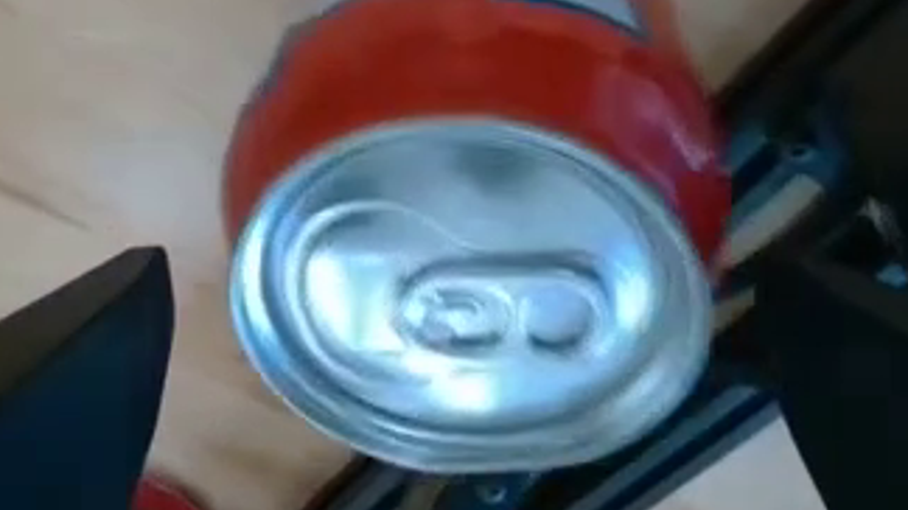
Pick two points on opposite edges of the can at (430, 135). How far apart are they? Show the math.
Real span: about 5.6 cm
Opposite edges: (234, 135), (716, 135)
Apparent span = 716 - 234 = 482 px
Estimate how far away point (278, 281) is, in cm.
10.3
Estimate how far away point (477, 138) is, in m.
0.09
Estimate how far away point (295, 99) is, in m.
0.10
